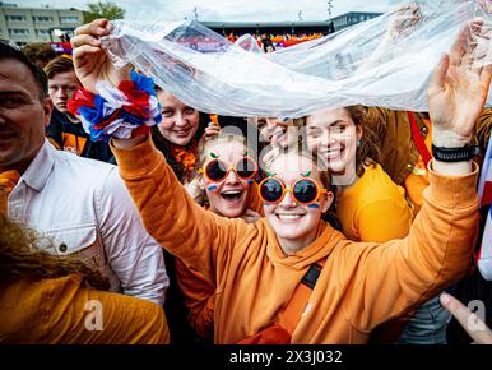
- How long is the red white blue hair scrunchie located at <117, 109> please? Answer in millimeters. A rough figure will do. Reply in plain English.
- Measured along its longest side, the red white blue hair scrunchie located at <117, 109> is about 166 millimetres.
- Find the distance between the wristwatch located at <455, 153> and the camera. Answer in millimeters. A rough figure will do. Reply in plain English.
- The camera is separated from the wristwatch located at <455, 153> by 639 millimetres.
